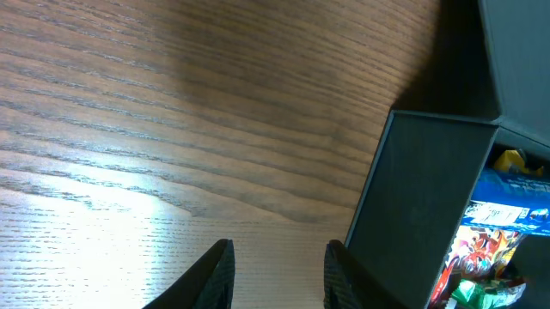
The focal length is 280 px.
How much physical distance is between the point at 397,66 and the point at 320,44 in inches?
2.72

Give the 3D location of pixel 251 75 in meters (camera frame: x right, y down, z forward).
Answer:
(-0.017, -0.052, 0.180)

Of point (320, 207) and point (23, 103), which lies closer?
point (23, 103)

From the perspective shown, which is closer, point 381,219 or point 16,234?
point 16,234

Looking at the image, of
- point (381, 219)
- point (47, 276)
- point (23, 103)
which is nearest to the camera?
point (23, 103)

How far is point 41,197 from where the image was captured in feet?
0.511

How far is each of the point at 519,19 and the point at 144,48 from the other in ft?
0.790

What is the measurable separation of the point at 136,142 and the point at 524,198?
0.821 feet

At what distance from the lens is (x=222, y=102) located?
0.583 feet

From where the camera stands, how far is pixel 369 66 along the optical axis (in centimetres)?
20.8

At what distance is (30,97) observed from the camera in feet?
0.471

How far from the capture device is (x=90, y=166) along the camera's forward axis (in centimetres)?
16.0

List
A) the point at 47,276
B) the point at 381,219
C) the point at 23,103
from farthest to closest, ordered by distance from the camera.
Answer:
the point at 381,219
the point at 47,276
the point at 23,103

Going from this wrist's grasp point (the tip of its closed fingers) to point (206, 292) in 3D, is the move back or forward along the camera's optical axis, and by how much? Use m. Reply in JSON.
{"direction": "back", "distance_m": 0.030}

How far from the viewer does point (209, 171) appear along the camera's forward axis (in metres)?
0.185

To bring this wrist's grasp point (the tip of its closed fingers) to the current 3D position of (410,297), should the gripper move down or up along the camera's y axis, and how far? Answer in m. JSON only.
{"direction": "down", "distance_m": 0.058}

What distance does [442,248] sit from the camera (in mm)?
166

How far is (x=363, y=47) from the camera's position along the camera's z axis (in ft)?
0.665

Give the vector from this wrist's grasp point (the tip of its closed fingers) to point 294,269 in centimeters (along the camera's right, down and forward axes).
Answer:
(1.5, 6.0, 13.4)

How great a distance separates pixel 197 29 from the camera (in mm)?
163

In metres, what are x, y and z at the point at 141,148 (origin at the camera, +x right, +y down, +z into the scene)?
(-0.082, -0.004, 0.168)

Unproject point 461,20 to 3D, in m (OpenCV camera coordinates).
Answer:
(0.151, -0.111, 0.228)

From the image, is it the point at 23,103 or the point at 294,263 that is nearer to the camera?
the point at 23,103

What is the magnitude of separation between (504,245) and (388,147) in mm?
127

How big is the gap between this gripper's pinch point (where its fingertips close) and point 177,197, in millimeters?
109

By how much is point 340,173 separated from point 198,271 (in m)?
0.169

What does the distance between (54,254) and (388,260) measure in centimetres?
21.6
